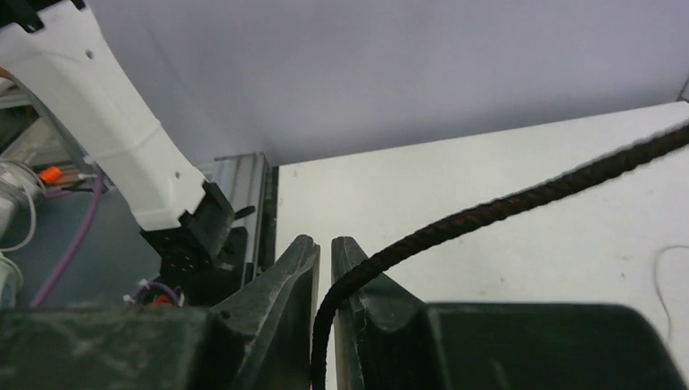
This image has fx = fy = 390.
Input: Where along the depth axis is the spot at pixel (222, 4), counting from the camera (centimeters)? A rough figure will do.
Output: 54 cm
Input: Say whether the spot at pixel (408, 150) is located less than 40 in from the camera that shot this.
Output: Yes
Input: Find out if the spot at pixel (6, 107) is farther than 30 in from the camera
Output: Yes
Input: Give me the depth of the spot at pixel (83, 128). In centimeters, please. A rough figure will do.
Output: 30 cm
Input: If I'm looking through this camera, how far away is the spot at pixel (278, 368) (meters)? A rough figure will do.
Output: 0.07 m
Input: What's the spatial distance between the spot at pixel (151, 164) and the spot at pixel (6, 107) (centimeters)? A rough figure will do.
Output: 107 cm
